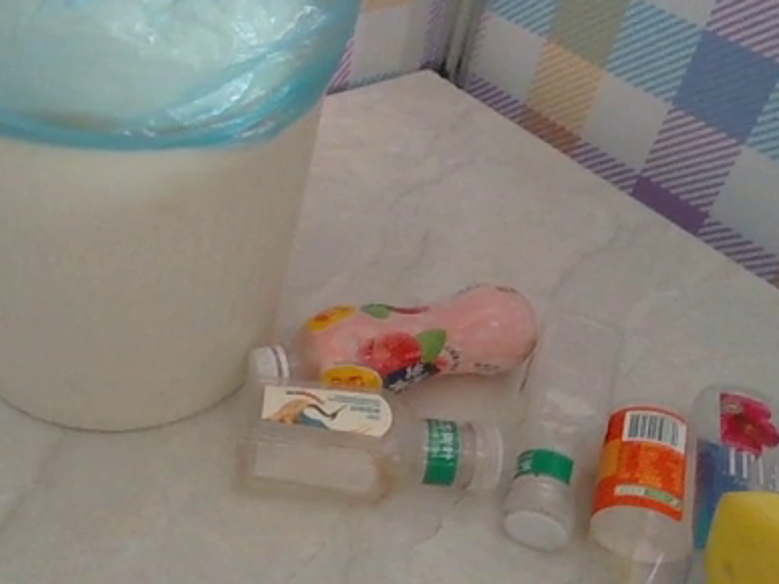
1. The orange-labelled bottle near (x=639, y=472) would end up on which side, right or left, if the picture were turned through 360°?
right
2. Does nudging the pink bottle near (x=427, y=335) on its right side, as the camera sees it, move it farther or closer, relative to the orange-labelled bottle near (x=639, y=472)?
farther
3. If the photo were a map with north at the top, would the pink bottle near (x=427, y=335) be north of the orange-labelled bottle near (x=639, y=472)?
yes
